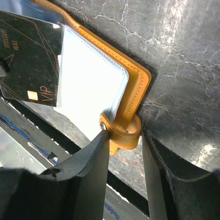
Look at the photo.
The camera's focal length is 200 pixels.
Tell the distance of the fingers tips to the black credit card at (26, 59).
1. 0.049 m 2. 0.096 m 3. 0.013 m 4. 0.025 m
2. 0.096 m
